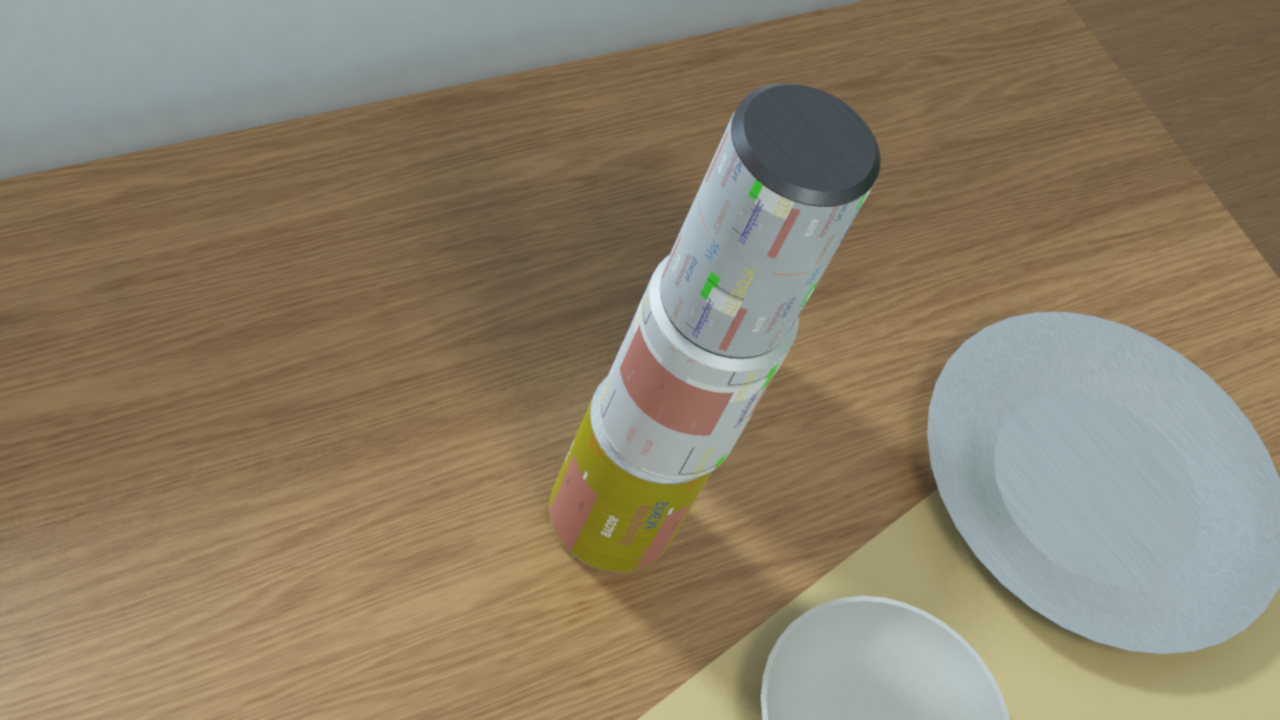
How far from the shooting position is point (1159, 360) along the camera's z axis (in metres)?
1.163

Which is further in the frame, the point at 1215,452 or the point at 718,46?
the point at 718,46

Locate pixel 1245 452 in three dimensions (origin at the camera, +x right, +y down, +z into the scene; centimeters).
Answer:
(39.0, 6.0, 113.9)

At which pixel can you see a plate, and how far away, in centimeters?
(1107, 482), 111.3 centimeters

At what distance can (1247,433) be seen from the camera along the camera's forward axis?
1145 millimetres

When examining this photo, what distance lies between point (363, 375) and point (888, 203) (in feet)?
1.295

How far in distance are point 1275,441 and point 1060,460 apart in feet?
0.562

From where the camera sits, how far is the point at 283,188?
3.554ft

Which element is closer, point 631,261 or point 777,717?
point 777,717

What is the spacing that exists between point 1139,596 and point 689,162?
0.400 meters

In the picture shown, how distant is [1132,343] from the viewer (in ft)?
3.821

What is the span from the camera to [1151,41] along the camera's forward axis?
8.864 feet

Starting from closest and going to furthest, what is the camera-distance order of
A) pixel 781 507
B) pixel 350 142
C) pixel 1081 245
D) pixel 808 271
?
pixel 808 271
pixel 781 507
pixel 350 142
pixel 1081 245

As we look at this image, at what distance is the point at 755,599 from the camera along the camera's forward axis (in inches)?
39.70

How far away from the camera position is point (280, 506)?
964 millimetres

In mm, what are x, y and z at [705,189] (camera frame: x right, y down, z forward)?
(28, -74, 764)

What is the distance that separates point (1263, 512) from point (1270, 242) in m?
1.516

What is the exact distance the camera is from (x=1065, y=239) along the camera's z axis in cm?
123.2
